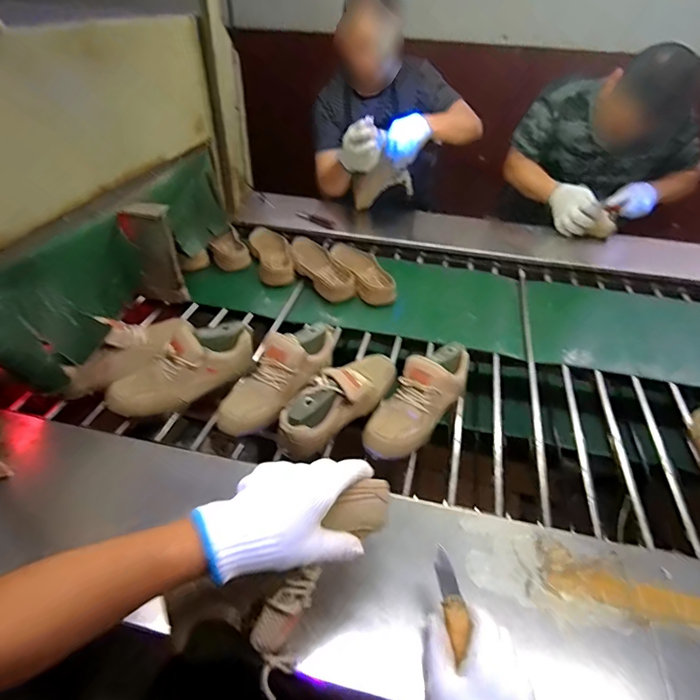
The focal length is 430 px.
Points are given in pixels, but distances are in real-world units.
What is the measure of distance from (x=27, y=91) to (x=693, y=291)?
4.821ft

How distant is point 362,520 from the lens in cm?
45.1

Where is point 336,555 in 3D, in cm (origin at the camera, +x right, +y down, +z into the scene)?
(-1.3, 19.8, 41.7)

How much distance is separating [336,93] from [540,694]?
4.783 feet

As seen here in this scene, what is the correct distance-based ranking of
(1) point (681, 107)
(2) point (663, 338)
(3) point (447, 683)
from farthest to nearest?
(1) point (681, 107) → (2) point (663, 338) → (3) point (447, 683)

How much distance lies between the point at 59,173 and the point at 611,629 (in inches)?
41.07

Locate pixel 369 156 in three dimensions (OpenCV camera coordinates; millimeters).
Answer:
(52, -520, 1164)

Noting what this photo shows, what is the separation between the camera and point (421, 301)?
1.086 meters

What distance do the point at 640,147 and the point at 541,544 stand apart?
4.196ft

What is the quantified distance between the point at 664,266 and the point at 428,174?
942mm

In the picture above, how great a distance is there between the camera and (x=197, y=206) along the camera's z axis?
1.108 meters

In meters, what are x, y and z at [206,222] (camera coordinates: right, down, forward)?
(-0.379, -0.336, 1.140)

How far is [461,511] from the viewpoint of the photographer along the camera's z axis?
613mm

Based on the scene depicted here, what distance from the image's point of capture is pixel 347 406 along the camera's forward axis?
0.704 m

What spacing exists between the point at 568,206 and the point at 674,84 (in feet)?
1.255

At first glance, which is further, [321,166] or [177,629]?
[321,166]

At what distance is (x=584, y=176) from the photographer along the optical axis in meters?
1.394

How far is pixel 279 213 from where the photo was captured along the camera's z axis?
1.346 m

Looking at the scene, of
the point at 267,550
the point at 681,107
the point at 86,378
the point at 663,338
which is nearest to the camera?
the point at 267,550

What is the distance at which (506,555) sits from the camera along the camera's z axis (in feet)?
1.879

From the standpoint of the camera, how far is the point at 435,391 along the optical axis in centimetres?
71.4

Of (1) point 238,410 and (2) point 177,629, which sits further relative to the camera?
(1) point 238,410
